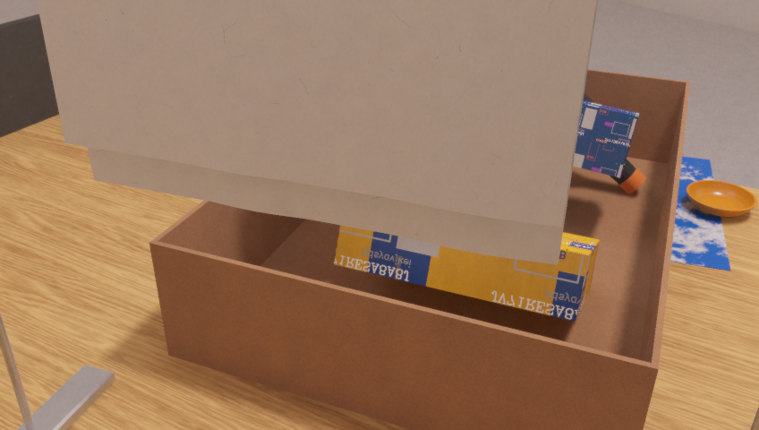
Along the viewing direction, how far away is the bowl at column 720, row 198? No need to be exact. Spell it out.
Answer: Ninety-three centimetres.
Give me the direct distance from the spot at pixel column 443, row 355 to the bowl at column 720, row 198. No need to be exact. Spell it out.
Answer: Fifty-six centimetres.
Quick one: the spot at pixel column 38, row 300 or the spot at pixel column 277, row 341, which is farther out from the camera?
Answer: The spot at pixel column 38, row 300.
At what distance from the camera does the spot at pixel column 593, row 129 appear? No need to be exact. Spell it out.
Answer: Seventy-nine centimetres.
closer to camera: the spot at pixel column 370, row 279 or the spot at pixel column 201, row 419?
Answer: The spot at pixel column 201, row 419.
